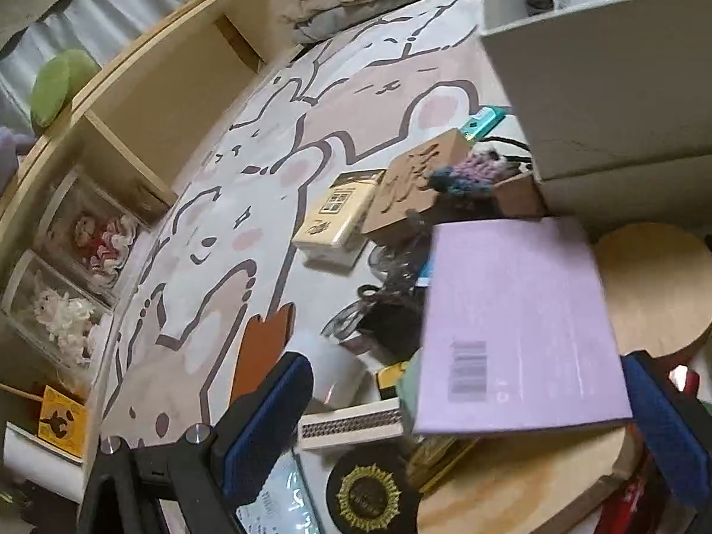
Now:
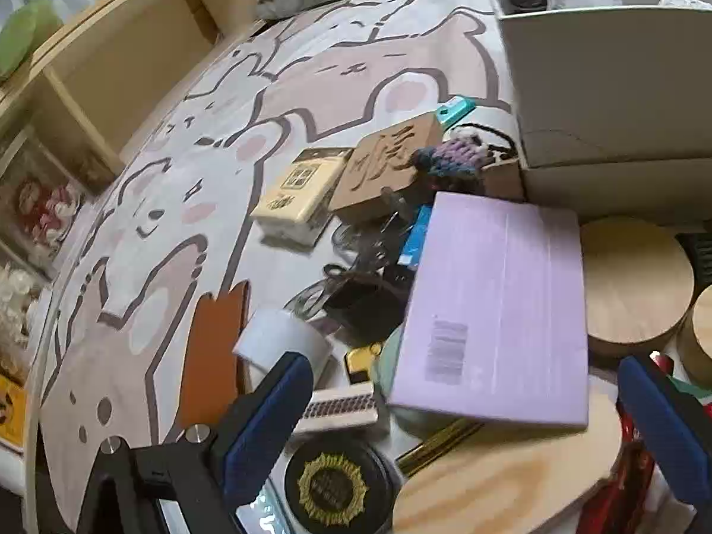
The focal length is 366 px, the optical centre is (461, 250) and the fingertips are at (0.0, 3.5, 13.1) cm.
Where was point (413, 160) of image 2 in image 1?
[431, 181]
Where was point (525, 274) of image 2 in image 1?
[542, 290]
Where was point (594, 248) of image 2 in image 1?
[613, 259]
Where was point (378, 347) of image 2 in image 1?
[406, 365]
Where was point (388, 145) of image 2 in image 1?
[415, 165]
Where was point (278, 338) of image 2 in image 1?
[314, 359]
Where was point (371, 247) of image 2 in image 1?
[398, 268]
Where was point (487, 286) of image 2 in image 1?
[504, 303]
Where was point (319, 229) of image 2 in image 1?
[357, 251]
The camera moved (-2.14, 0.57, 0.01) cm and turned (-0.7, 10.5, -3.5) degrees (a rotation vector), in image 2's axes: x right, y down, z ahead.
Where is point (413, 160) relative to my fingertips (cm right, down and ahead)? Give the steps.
Same point in image 1: (431, 181)
Lens distortion: small
With the camera's turn undone = (431, 181) rotated by (0.7, -10.5, 3.5) degrees = (366, 170)
Disparity in x = 366 - 413 = -47 px
Pixels from centre = 366 - 461 = -95 px
Depth = (focal length * move right - pixels from centre * move ahead) / disparity = (366 * (-2.14) - (-95) * 0.01) / (-47) = (-783.24 - (-0.95)) / (-47) = -782.29 / (-47) = 16.6 cm
Right of the camera = (x - centre x) * depth / focal length = (413 - 461) * 16.6 / 366 = -2.2 cm
Down from the camera = (y - centre y) * depth / focal length = (160 - 250) * 16.6 / 366 = -4.1 cm
From the fingertips = (right, down, depth) - fingertips = (-2.2, -4.1, 16.6) - (0.0, 3.5, 13.1) = (-2.2, -7.6, 3.5) cm
Would the fingertips close on that exact spot? no
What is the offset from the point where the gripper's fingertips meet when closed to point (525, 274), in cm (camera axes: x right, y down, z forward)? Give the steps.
Same point in image 1: (542, 290)
Lens distortion: small
With the camera's turn undone = (542, 290) rotated by (0.7, -10.5, 3.5) degrees = (471, 287)
Disparity in x = 471 - 525 = -54 px
Pixels from centre = 471 - 461 = 10 px
Depth = (focal length * move right - pixels from centre * move ahead) / disparity = (366 * (-2.14) - 10 * 0.01) / (-54) = (-783.24 - 0.1) / (-54) = -783.34 / (-54) = 14.5 cm
Right of the camera = (x - centre x) * depth / focal length = (525 - 461) * 14.5 / 366 = 2.5 cm
Down from the camera = (y - centre y) * depth / focal length = (274 - 250) * 14.5 / 366 = 1.0 cm
From the fingertips = (right, down, depth) - fingertips = (2.5, 1.0, 14.5) - (0.0, 3.5, 13.1) = (2.5, -2.5, 1.4) cm
Would the fingertips close on that exact spot? no
